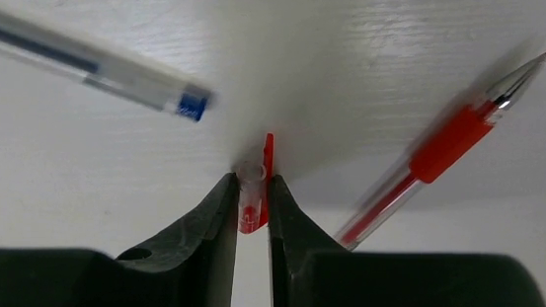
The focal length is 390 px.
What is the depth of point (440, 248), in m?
0.18
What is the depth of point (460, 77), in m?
0.12
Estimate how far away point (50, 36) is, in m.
0.11
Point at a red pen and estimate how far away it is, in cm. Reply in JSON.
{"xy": [475, 118], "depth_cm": 12.0}
